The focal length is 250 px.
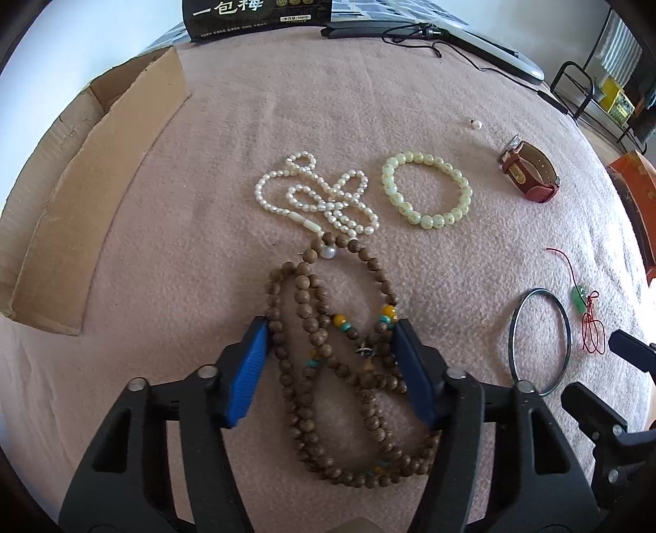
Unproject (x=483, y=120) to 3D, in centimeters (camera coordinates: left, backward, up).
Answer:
(-14.8, -18.3, 13.3)

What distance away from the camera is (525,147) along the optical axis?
0.509ft

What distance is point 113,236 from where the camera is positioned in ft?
0.429

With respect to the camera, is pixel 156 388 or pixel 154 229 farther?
pixel 154 229

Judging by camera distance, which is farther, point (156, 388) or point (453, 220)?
point (453, 220)

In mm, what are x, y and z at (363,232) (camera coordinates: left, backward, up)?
(-18, -133, 14)

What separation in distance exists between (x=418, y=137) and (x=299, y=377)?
17.5 centimetres

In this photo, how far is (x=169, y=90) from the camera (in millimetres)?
155

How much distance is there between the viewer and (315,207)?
0.135m

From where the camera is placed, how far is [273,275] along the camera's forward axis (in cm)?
12.2

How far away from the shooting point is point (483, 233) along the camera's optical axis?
13.5cm

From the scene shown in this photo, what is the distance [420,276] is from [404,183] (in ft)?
0.197

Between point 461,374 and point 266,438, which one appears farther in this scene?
point 266,438

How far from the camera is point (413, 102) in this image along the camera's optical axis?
18.4 centimetres

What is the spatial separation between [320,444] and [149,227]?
160mm

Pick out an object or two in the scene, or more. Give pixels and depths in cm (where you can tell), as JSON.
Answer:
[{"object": "loose pearl", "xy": [475, 123], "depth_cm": 17.2}, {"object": "brown wooden bead necklace", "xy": [299, 299]}, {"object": "flat cardboard box", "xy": [94, 184]}, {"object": "pink blanket", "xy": [204, 122], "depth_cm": 17.1}, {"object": "white pearl necklace", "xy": [313, 197]}, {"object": "pale green bead bracelet", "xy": [426, 189]}]

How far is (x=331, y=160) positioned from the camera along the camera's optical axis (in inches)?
6.00

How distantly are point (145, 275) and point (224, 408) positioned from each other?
0.105 metres
